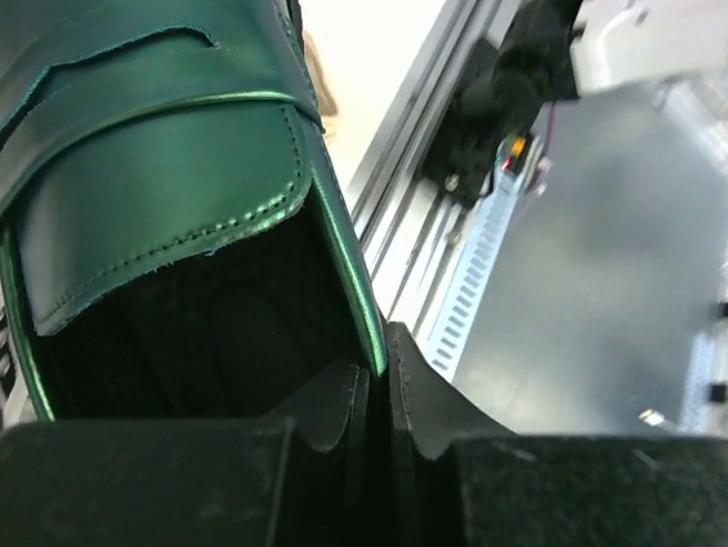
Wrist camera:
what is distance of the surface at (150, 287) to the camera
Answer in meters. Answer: 0.140 meters from the camera.
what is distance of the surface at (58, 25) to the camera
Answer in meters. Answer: 0.107 meters from the camera.
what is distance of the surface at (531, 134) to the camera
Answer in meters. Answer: 0.560 meters from the camera.
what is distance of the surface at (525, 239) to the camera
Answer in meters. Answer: 0.534 meters from the camera.
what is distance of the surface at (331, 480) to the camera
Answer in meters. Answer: 0.047 meters from the camera.
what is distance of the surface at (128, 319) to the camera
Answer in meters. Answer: 0.139 meters from the camera.
